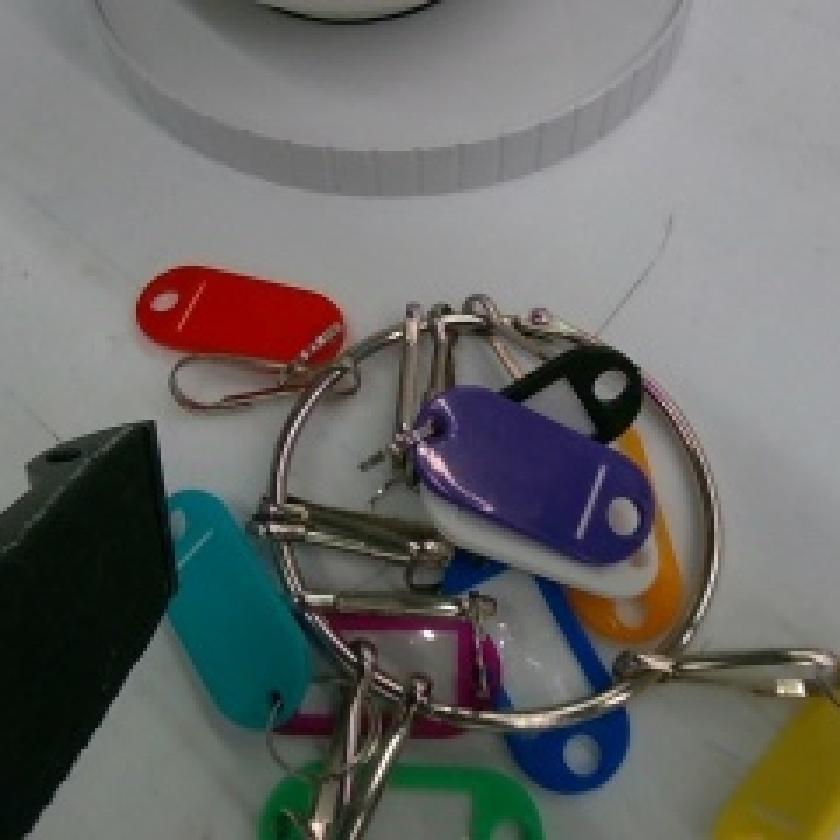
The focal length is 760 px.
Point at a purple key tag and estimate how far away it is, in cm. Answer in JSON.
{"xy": [512, 467], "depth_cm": 13.4}
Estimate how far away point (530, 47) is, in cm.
18.8
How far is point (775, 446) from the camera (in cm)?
15.9
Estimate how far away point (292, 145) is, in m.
0.177
